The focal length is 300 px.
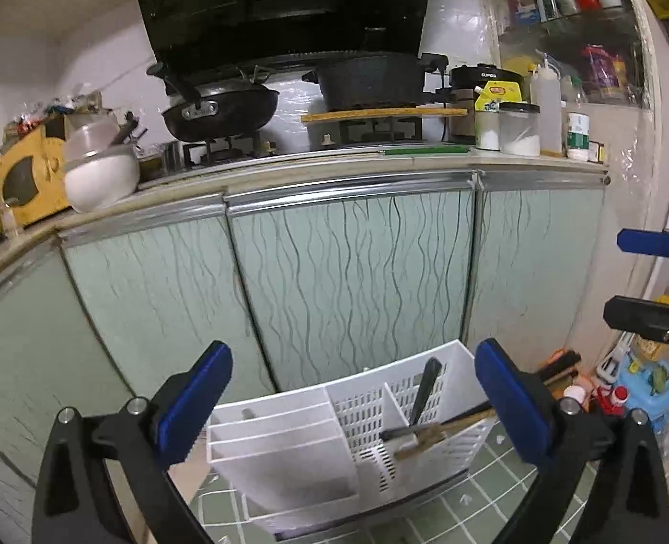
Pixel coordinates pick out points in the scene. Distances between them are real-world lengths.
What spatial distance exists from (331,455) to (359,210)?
0.391 m

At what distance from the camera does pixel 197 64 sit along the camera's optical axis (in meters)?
0.731

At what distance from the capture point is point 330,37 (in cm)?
72.5

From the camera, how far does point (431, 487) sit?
251mm

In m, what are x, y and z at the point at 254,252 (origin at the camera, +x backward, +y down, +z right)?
(-0.511, -0.034, -0.143)

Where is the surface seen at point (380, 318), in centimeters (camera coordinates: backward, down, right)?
(-59.5, 9.5, 9.3)

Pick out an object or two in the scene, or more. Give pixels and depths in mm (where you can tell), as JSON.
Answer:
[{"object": "green checked cloth", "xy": [472, 516]}, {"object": "white utensil caddy", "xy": [305, 463], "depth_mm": 188}, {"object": "wok", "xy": [223, 111], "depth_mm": 560}, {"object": "black pot", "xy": [372, 82], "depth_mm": 585}, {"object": "black-handled utensil", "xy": [427, 389], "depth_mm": 269}]

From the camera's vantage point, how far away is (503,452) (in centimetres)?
29.8

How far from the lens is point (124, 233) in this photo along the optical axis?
1.531ft

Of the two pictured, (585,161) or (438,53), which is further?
(438,53)

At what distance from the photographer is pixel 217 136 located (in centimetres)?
63.7

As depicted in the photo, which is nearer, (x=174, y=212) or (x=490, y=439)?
(x=490, y=439)

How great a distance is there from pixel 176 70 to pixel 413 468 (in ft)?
3.826

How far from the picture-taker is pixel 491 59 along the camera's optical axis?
0.815 meters

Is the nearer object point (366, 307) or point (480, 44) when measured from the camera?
point (366, 307)

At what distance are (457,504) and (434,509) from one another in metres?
0.029

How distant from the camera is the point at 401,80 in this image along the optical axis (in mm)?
587

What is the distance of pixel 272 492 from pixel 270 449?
0.219ft
